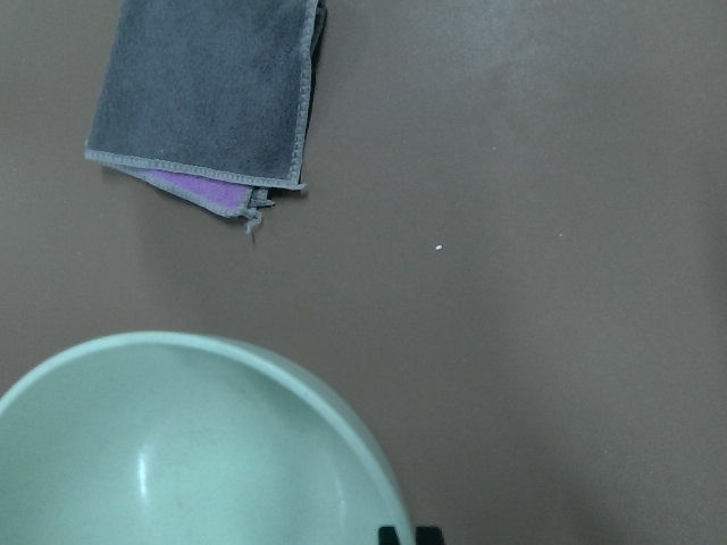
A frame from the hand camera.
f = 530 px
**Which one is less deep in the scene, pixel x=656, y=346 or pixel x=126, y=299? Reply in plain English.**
That's pixel x=656, y=346.

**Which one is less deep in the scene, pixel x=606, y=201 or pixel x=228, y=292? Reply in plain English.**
That's pixel x=606, y=201.

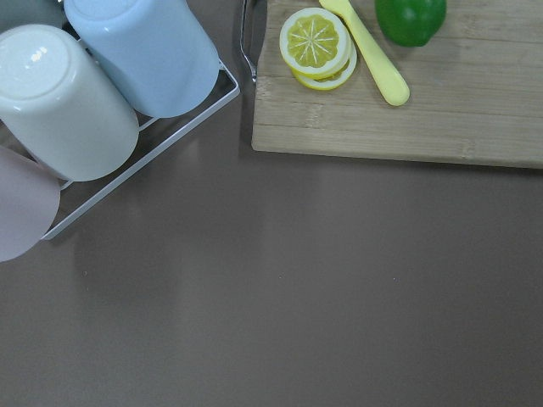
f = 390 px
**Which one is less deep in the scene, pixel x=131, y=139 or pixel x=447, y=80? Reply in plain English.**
That's pixel x=131, y=139.

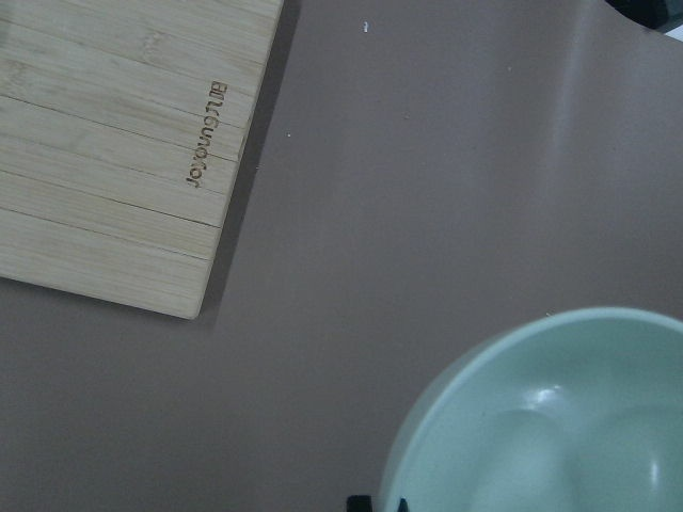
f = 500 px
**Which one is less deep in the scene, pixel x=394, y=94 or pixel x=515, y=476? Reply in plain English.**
That's pixel x=515, y=476.

